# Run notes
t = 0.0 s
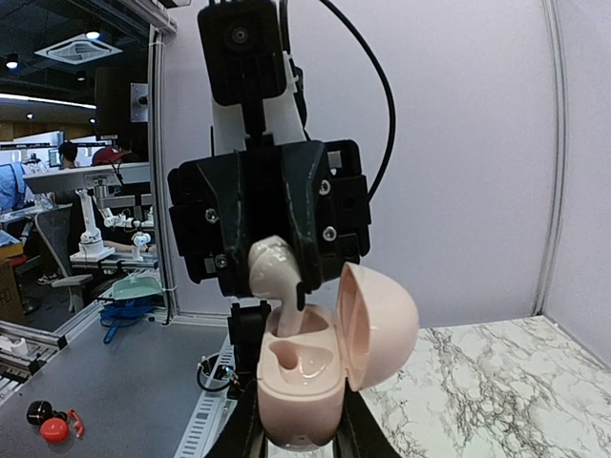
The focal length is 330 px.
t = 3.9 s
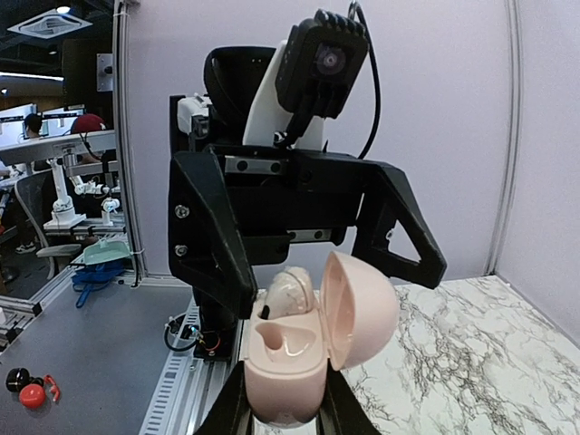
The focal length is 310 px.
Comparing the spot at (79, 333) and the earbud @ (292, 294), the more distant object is the spot at (79, 333).
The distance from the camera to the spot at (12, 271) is 2.21 m.
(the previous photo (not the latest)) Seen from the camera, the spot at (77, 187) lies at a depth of 0.79 m.
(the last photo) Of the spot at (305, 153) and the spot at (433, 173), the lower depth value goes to the spot at (305, 153).
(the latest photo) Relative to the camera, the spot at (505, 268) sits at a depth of 0.75 m.
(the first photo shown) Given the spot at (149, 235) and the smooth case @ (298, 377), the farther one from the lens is the spot at (149, 235).
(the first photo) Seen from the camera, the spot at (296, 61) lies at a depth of 0.67 m.
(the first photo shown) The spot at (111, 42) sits 3.05 m from the camera.
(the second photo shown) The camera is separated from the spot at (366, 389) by 0.43 m.
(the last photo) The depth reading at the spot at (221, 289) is 0.12 m.
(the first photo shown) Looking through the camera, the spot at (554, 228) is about 0.71 m away.
